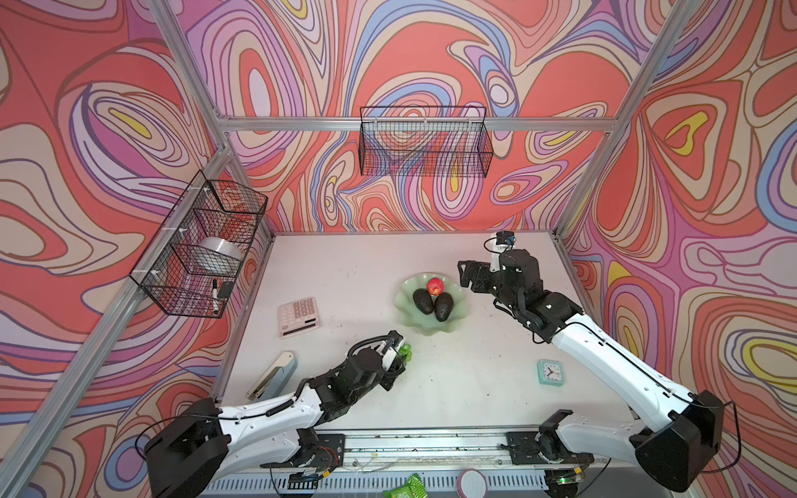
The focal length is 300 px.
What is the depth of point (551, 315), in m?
0.529
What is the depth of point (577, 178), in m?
1.102
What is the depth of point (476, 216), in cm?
123.1
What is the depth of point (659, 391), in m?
0.425
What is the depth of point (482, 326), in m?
0.977
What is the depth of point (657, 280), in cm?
79.8
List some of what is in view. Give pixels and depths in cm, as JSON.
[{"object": "red fake apple", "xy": [435, 286], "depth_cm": 98.3}, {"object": "pink white calculator", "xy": [304, 316], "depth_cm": 96.9}, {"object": "small teal alarm clock", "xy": [551, 372], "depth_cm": 85.7}]
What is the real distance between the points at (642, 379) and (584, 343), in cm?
8.3
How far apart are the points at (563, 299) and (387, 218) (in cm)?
79.9
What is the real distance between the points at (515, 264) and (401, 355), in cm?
39.8
